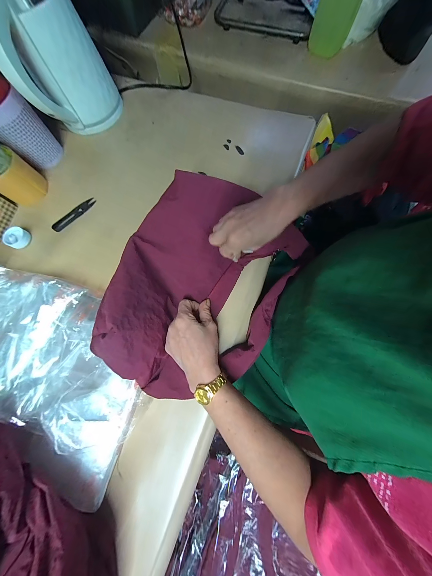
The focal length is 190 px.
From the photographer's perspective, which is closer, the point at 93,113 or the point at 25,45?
the point at 25,45

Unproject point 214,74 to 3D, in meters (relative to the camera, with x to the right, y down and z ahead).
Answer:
(-0.005, -0.633, 0.568)

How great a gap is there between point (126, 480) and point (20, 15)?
0.75m

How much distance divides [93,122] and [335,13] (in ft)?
2.85

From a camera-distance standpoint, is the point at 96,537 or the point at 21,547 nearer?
the point at 21,547

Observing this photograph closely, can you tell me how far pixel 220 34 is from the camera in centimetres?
54.4

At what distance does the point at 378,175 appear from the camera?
0.871ft

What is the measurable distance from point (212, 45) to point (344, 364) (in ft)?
2.76

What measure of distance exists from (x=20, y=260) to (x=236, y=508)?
2.100 ft

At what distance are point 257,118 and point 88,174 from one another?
404mm

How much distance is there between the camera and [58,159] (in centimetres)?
45.1

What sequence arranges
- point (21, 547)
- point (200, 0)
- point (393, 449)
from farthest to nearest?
1. point (200, 0)
2. point (21, 547)
3. point (393, 449)

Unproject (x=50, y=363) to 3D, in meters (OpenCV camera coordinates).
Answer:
(-0.274, 0.125, 0.317)

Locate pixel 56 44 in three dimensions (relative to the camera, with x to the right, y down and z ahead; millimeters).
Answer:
(-282, -431, 339)

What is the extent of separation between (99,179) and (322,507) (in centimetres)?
64.4

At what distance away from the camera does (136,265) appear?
1.014ft

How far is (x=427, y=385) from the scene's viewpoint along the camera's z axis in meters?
0.13

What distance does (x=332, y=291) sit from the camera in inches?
8.50

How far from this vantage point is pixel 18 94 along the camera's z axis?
1.132 feet

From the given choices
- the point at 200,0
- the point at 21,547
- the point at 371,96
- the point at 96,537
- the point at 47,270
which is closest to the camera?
the point at 21,547

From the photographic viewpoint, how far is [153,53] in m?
0.57

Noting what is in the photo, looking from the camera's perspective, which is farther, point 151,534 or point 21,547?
point 151,534

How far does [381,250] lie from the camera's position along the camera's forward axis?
0.650 feet
